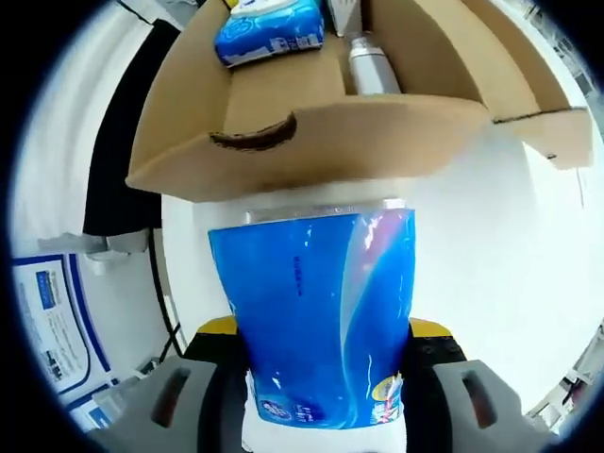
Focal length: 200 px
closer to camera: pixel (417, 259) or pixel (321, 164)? Pixel (321, 164)
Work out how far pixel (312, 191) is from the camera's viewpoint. 0.139 m
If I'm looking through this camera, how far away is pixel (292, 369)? 0.072 m
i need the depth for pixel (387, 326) 0.072 m
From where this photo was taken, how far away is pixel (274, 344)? 0.074 m
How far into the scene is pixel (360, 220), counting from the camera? 0.073 m
